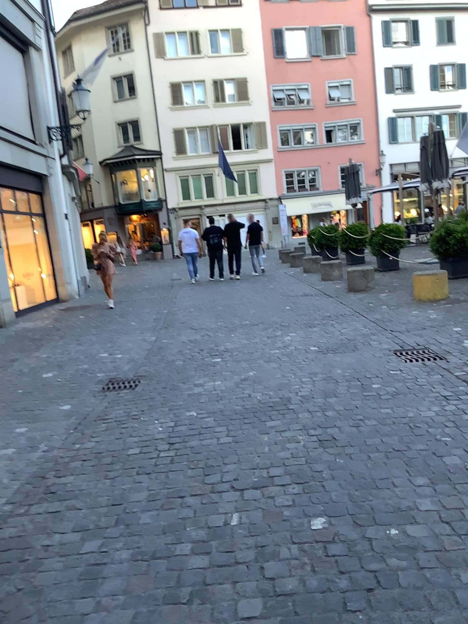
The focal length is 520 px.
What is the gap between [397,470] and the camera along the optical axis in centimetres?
267

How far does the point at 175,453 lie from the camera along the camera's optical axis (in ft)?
10.6

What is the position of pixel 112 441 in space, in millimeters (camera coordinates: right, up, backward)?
(-829, -934, -3568)

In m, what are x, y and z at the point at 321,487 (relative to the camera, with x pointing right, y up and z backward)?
(0.44, -0.90, -2.57)

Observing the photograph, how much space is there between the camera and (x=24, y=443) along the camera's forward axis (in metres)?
3.70

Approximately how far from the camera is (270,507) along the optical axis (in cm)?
244

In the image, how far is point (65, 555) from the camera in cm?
226

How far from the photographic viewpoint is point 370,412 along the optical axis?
140 inches

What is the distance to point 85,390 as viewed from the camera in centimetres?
491

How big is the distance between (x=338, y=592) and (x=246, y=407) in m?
2.17

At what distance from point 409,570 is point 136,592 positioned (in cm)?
102

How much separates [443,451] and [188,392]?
229cm

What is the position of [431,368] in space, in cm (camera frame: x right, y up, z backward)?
(173, -55, -453)

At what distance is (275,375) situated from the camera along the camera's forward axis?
472cm

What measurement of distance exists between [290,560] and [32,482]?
1.75 meters

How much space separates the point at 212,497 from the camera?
2.60 meters

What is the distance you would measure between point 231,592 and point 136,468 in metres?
1.31
